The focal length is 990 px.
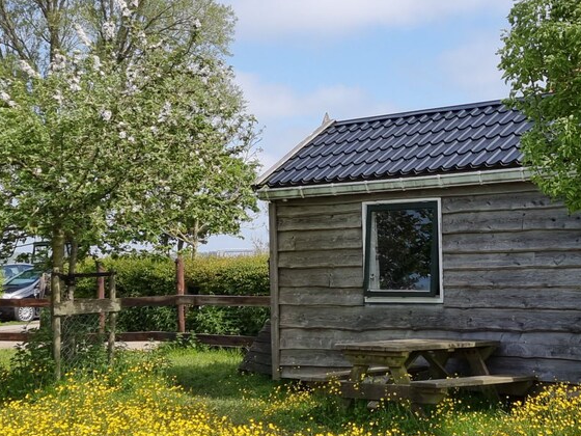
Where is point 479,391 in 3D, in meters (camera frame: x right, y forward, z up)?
(2.28, 11.84, -2.10)

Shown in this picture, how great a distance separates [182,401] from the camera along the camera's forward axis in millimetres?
13084

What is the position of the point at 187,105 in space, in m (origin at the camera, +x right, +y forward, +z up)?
(-1.45, 14.18, 1.60)

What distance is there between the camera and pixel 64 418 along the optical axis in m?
10.7

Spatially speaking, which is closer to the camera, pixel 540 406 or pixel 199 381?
pixel 540 406

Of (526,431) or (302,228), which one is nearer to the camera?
(526,431)

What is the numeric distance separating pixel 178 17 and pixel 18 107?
822 inches

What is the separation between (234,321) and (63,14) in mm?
16343

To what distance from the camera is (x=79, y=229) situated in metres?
14.0

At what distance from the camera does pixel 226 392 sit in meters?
14.4

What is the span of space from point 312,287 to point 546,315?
374cm

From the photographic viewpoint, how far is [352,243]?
13.7 m

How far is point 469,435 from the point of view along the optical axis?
10.3 m

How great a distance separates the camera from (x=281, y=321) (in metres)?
14.6

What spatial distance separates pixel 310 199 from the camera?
14.2 metres

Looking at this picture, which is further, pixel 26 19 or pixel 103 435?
pixel 26 19

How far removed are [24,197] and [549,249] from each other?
6829mm

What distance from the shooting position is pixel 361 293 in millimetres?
13556

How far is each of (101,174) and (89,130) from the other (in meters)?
0.62

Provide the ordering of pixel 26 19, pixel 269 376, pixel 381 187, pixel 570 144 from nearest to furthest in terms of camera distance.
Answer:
pixel 570 144
pixel 381 187
pixel 269 376
pixel 26 19

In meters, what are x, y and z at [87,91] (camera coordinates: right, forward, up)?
(-2.75, 13.71, 1.72)

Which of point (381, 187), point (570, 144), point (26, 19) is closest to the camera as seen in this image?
point (570, 144)

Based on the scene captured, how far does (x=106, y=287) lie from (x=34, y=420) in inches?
241
